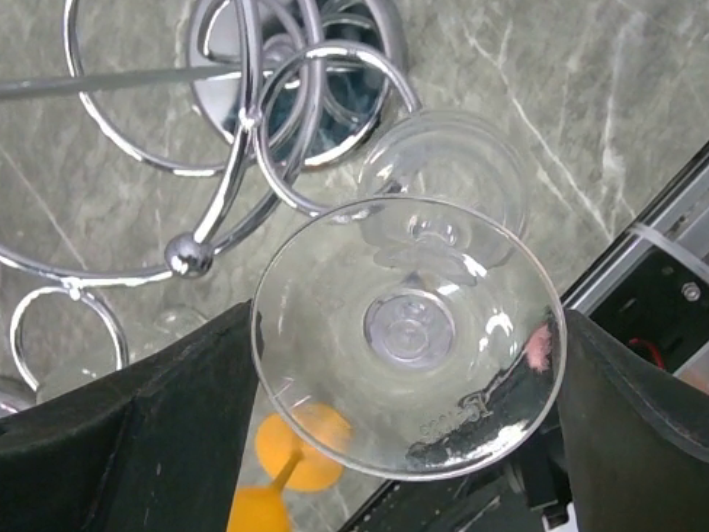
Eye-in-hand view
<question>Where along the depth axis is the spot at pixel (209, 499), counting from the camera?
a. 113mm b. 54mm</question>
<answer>a</answer>
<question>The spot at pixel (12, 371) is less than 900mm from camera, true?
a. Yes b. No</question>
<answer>a</answer>
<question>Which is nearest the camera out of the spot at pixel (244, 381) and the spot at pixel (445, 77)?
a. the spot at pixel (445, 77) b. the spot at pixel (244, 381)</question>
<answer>b</answer>
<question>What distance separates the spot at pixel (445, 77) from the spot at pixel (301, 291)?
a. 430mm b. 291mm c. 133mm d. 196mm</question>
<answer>b</answer>
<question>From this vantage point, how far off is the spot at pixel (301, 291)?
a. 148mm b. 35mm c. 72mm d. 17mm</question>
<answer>a</answer>
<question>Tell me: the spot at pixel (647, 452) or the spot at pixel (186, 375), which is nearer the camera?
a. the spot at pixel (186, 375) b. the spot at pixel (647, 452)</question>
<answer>b</answer>
